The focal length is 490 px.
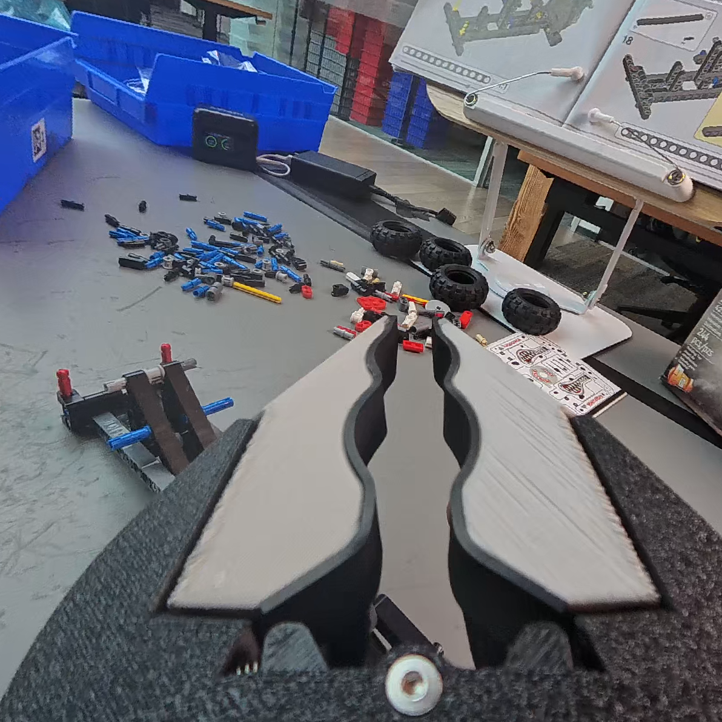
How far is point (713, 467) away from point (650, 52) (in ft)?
1.088

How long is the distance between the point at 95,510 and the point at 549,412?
20.1 cm

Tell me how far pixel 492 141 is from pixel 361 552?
440.8cm

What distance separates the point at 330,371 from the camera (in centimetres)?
11.1

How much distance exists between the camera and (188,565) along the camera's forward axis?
7.1 centimetres

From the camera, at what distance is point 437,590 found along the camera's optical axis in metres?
0.214

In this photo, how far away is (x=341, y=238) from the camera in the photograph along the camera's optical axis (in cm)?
53.7

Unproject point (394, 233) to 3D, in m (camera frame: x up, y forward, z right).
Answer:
(0.133, 0.508, 0.038)

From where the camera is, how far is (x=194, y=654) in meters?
0.060

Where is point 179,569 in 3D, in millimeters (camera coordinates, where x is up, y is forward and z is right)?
(-29, 70, -24)

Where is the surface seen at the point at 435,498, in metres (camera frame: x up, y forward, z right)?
(-0.074, 0.259, 0.042)

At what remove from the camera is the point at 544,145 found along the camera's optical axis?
0.413 m

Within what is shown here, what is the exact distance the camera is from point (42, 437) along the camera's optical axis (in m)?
0.247

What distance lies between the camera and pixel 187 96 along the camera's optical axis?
2.085 ft

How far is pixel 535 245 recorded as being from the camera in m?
2.054

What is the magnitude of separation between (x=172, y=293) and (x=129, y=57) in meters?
0.575

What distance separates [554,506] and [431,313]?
1.194 ft
